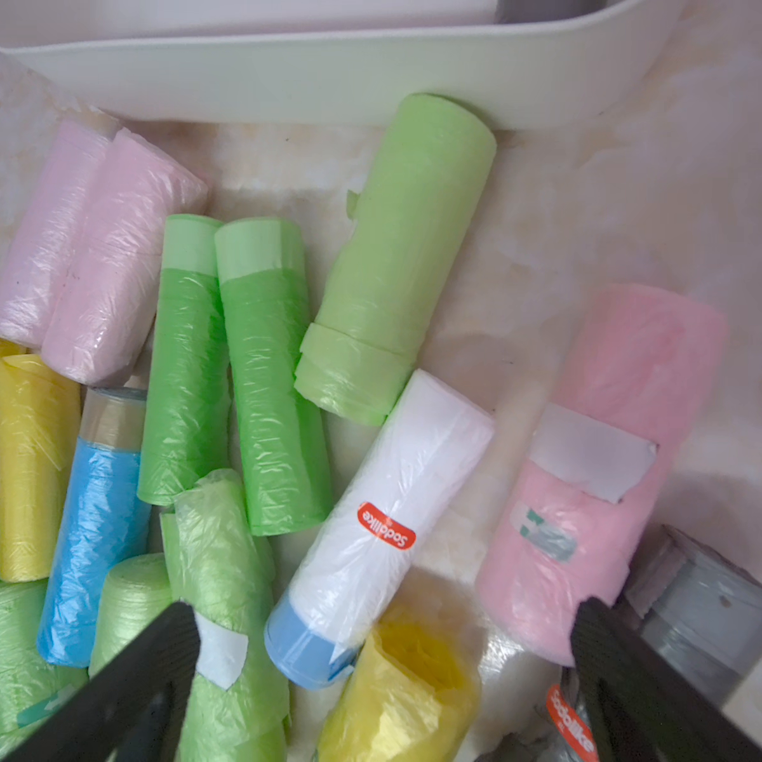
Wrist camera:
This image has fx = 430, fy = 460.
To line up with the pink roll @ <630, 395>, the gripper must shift right.
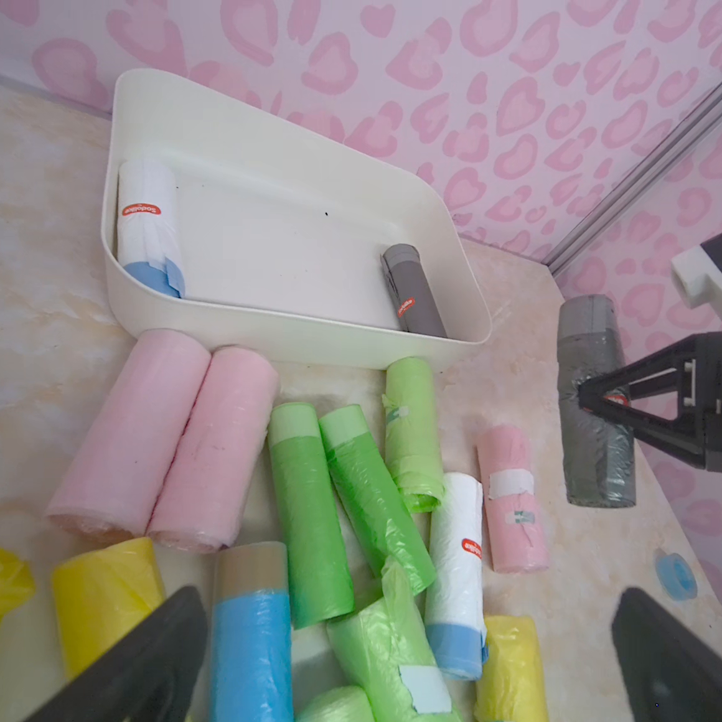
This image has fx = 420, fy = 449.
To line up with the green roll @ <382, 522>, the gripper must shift left.
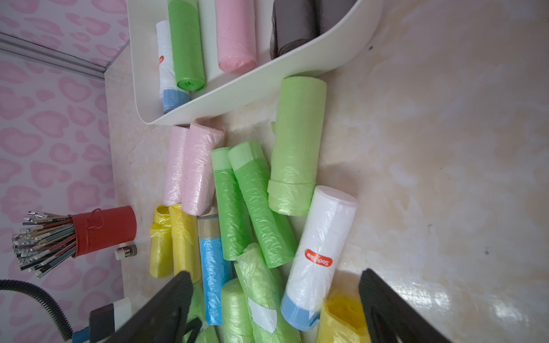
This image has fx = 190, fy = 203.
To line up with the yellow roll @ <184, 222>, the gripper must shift left.
